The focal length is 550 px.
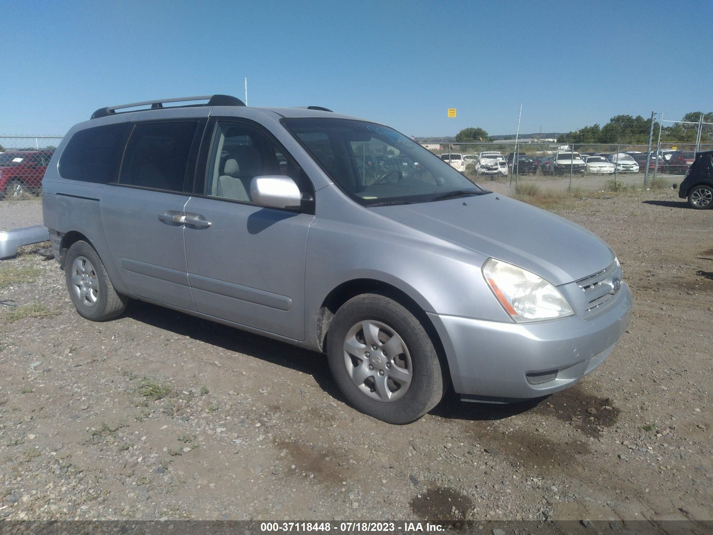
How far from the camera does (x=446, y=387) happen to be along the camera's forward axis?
3.23 meters

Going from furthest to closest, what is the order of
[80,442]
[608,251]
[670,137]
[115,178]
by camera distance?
[670,137] → [115,178] → [608,251] → [80,442]

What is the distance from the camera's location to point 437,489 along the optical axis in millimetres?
2807

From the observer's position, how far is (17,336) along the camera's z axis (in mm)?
4902

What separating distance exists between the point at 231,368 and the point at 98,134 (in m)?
2.57

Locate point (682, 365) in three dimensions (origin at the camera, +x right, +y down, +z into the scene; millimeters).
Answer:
(2507, 753, 4242)

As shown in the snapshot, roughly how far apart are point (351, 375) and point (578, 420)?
146cm

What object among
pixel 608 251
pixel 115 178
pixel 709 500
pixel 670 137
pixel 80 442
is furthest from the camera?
pixel 670 137

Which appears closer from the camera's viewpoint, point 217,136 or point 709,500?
point 709,500

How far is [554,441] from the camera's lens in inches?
128

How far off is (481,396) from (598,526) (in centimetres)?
85

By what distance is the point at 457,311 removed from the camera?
2967 millimetres

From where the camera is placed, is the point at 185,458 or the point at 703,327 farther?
the point at 703,327

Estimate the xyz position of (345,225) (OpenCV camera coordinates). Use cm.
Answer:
(-7, -26, 338)

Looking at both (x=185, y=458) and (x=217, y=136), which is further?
(x=217, y=136)

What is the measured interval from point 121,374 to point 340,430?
1.81 metres

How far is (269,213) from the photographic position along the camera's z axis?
3.67 meters

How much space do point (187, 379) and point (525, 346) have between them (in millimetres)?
2414

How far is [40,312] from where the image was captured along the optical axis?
5.50 meters

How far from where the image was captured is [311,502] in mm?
2684

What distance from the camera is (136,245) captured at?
4461mm

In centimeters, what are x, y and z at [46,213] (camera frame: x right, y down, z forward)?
(-301, -53, 536)

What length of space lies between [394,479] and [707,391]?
2435mm
